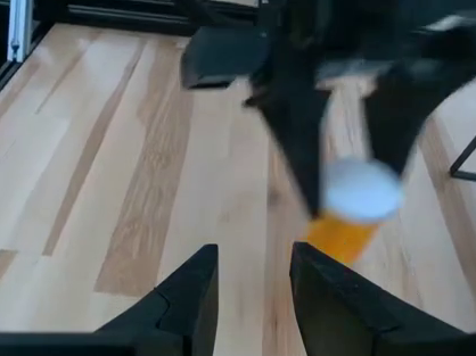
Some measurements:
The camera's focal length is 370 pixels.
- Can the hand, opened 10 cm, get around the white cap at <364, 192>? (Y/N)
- Y
